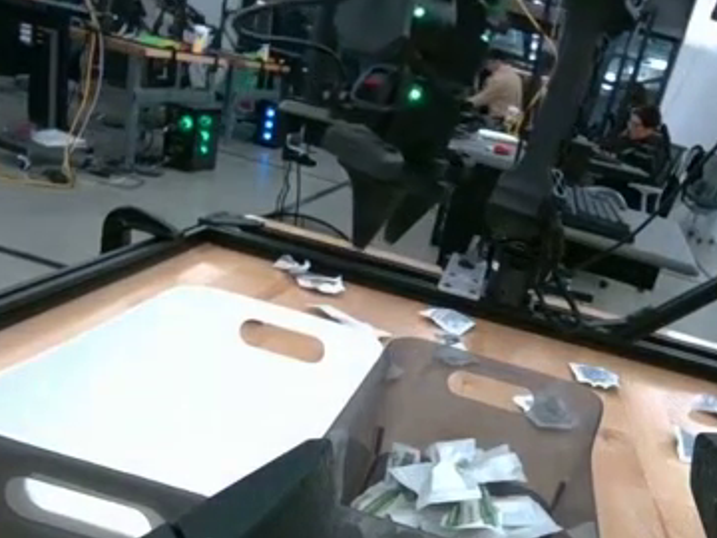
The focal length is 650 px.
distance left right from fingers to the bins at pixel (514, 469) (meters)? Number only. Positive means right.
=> 0.028
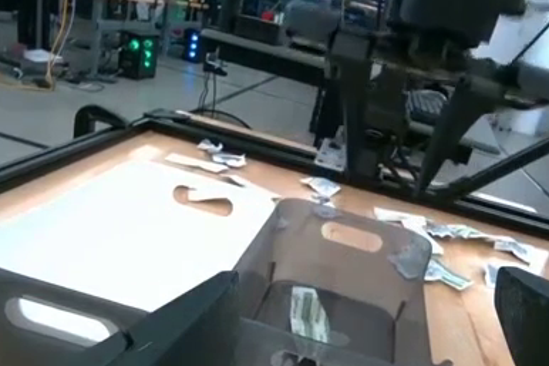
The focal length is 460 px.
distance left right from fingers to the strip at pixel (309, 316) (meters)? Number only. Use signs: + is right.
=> -0.022
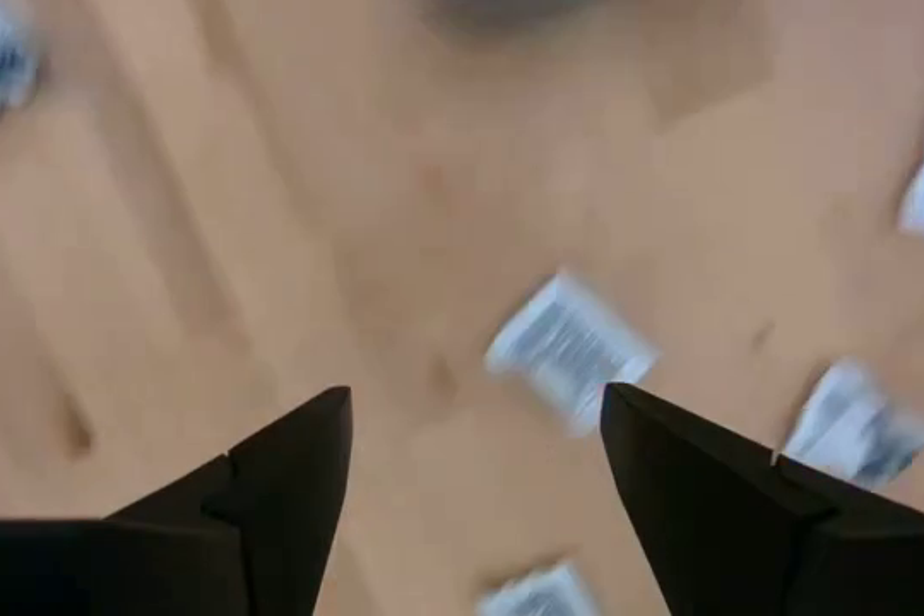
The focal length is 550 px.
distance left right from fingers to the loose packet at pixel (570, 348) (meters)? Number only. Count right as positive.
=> 0.051
